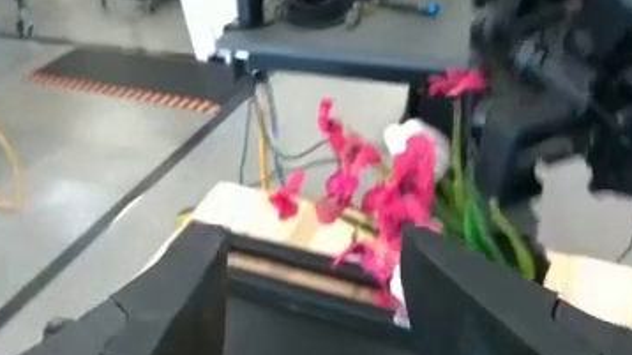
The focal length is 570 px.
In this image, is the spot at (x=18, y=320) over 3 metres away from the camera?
No
